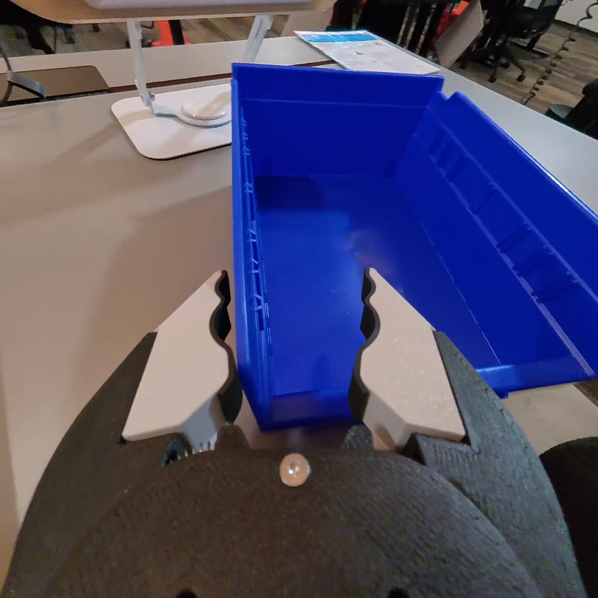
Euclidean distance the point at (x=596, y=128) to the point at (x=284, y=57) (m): 2.052
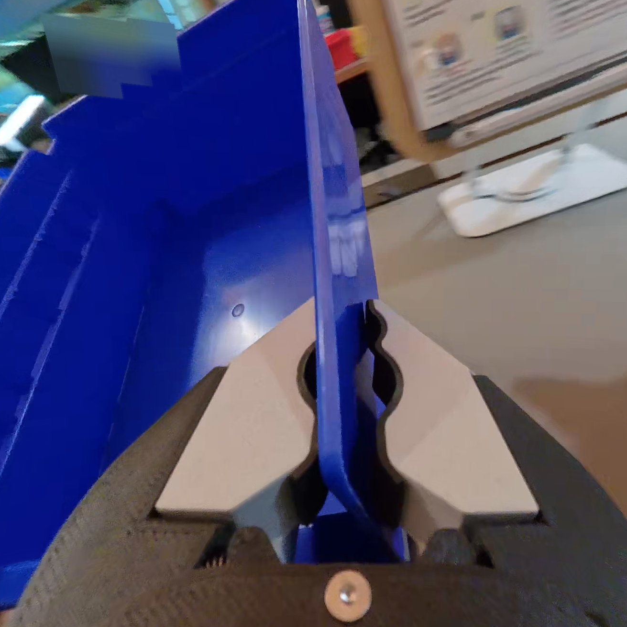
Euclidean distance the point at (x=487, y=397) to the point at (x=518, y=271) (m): 0.399
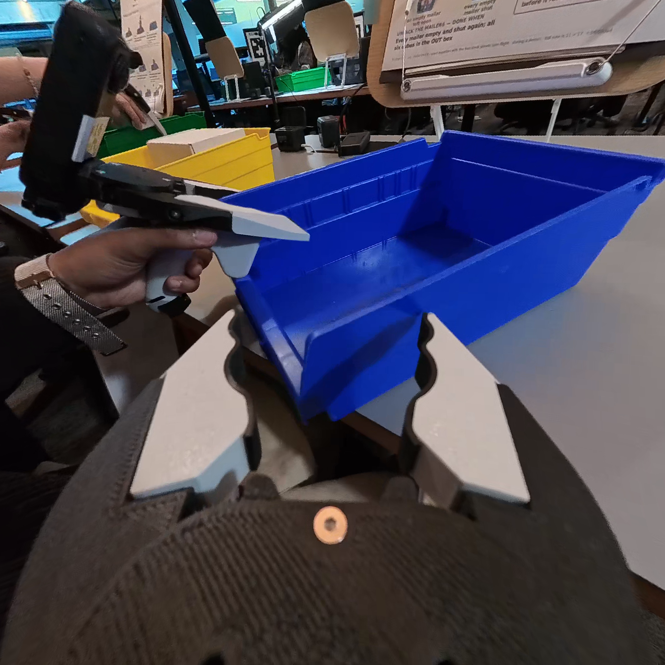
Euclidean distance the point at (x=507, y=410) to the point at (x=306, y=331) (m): 0.200
